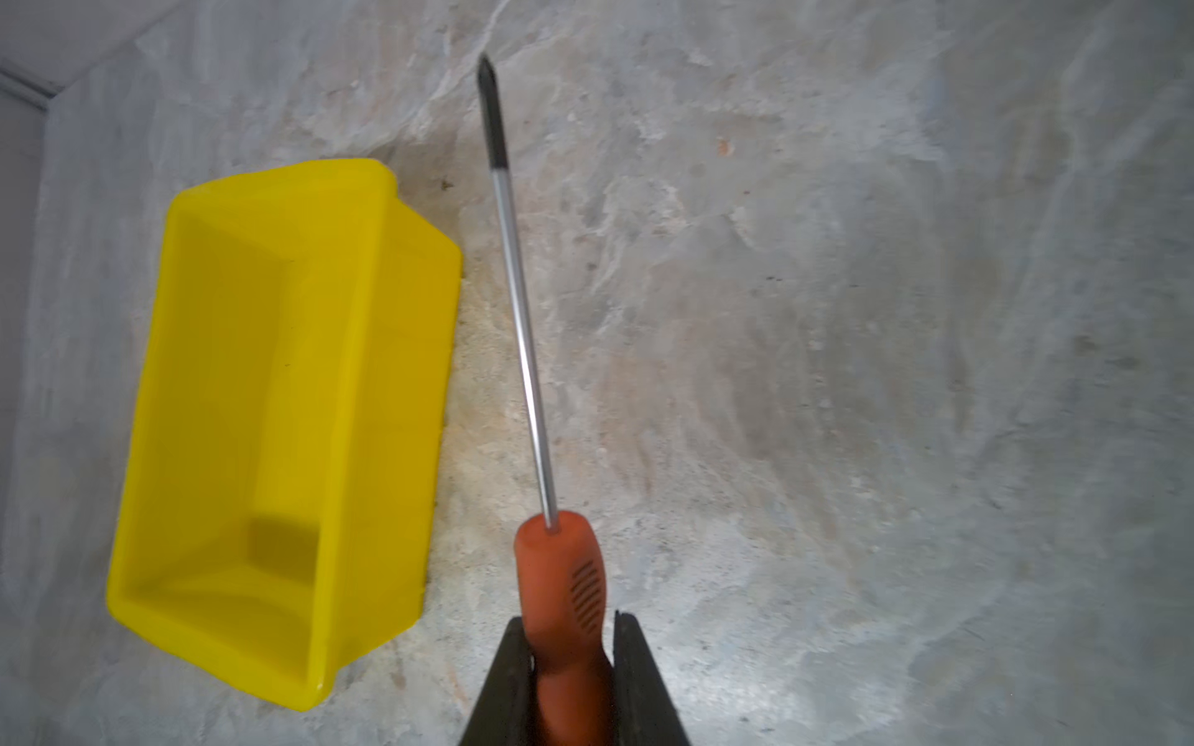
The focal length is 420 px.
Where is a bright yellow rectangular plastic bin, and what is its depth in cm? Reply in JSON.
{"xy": [267, 576], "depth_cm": 30.0}
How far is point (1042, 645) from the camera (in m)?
0.15
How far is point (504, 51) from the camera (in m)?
0.27
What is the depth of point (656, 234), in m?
0.22
